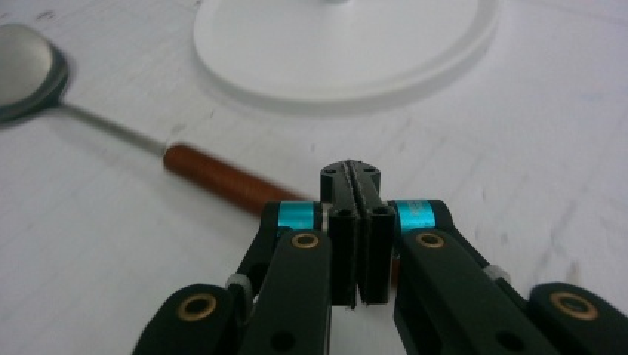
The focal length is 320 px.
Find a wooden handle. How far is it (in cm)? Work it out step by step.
Pixel: (243, 188)
Endpoints: (225, 198), (238, 168)
Size in the image = √((238 - 225)² + (198 - 168)²) = 33 px
True size ≈ 1.5 cm
Depth = focal length · true size / size in the image = 320 · 1.5 / 33 = 14.5 cm
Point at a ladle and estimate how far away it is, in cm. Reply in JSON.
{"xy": [33, 64], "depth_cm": 23.9}
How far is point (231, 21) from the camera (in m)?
0.226
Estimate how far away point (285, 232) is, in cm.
8.0
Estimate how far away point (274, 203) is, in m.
0.086
